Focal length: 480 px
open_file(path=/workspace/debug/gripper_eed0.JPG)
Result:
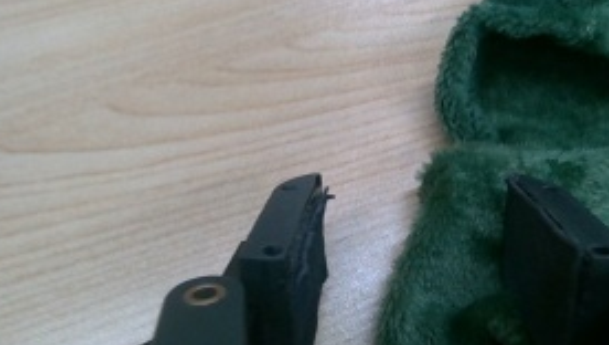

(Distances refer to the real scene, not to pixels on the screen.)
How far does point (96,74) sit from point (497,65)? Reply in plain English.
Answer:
Estimated: 11.3 cm.
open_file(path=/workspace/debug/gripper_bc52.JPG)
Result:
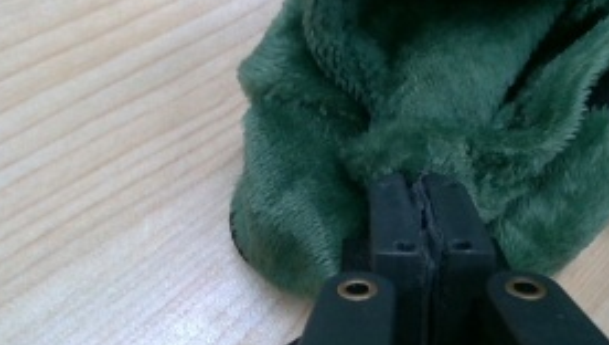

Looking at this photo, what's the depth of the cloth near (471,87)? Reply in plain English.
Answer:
Roughly 10.5 cm.
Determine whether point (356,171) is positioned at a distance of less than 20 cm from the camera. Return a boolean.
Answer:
true
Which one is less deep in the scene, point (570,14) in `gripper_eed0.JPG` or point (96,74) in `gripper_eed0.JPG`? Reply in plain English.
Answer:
The closer one is point (570,14) in `gripper_eed0.JPG`.
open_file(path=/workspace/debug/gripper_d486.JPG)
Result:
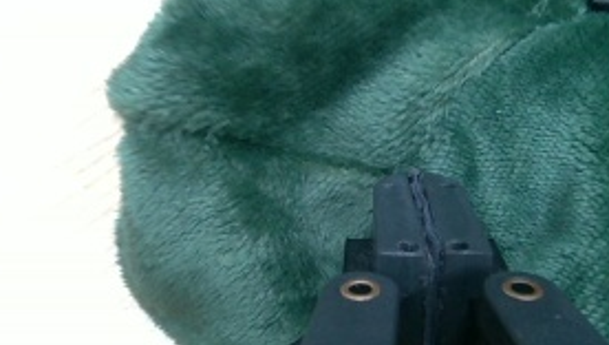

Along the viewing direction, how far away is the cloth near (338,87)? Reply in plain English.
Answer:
Close to 10.1 cm.
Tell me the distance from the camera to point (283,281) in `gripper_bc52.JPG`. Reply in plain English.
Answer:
Approximately 12.2 cm.
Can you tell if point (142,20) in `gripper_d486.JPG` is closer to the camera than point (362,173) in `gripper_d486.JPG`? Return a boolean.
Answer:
false
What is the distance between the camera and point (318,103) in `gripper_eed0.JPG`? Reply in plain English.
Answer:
13.9 cm or so.
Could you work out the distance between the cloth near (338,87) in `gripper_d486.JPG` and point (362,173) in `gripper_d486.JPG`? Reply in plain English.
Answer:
I'd say 1.9 cm.
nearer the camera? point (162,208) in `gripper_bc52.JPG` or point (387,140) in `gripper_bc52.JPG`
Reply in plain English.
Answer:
Going with point (387,140) in `gripper_bc52.JPG`.
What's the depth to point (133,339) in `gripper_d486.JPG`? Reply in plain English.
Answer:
12.7 cm.
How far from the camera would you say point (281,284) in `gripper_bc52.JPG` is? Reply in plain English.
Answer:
Its depth is about 12.6 cm.
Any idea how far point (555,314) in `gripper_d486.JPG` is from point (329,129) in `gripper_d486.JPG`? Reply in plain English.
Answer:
I get 5.5 cm.
